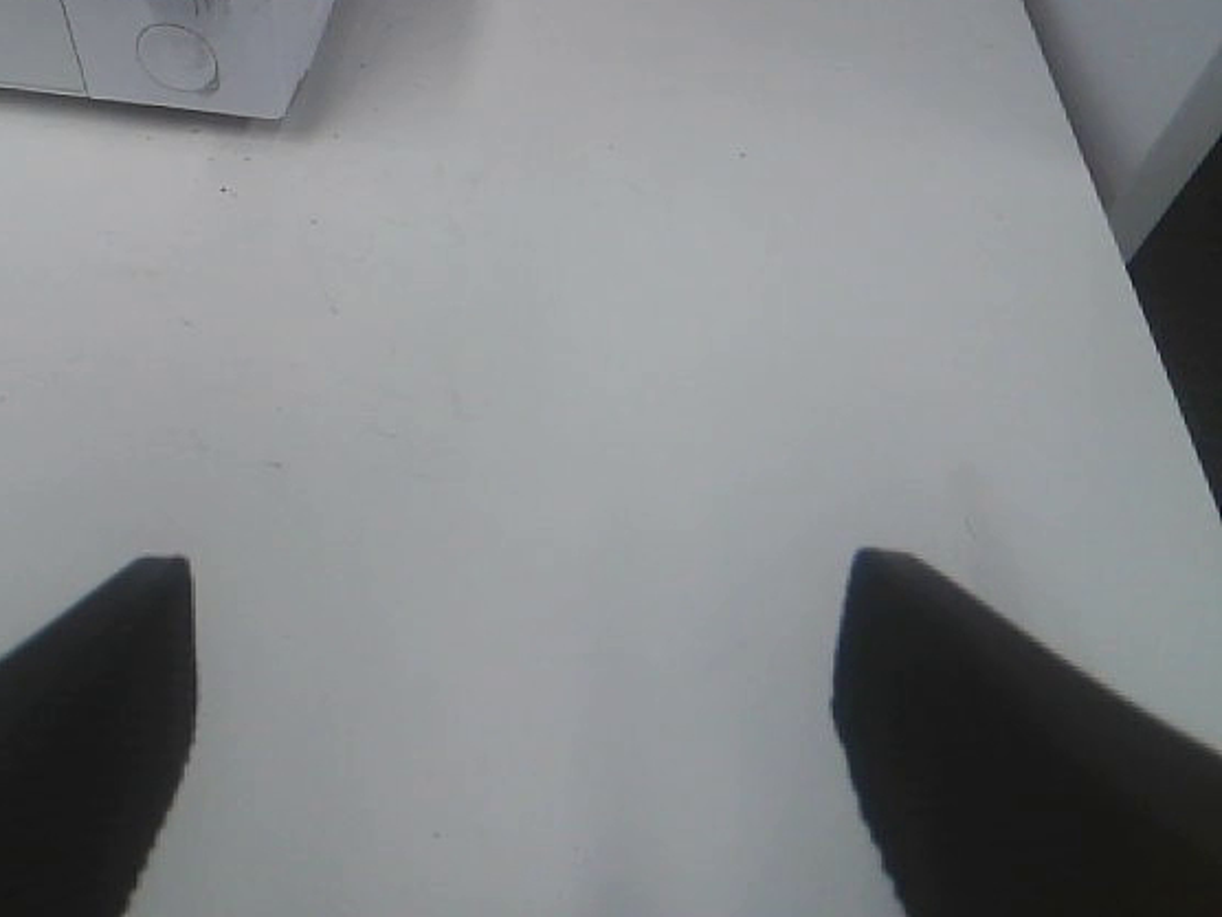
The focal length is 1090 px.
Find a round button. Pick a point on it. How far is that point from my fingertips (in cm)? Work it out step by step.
Where the fingertips would meet: pixel (519, 631), depth ~ 12.0 cm
Round button: pixel (174, 53), depth ~ 48.9 cm
Ahead = object depth - fingertip depth = 48.9 - 12.0 = 36.9 cm
Right of the fingertips ~ -15.2 cm
Down from the fingertips ~ -16.1 cm
Straight-line distance = sqrt(ahead**2 + right**2 + down**2) = sqrt(36.9**2 + (-15.2)**2 + (-16.1)**2) = 43.0 cm
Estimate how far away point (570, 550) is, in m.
0.391
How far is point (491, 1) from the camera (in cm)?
61.5
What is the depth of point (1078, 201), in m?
0.537
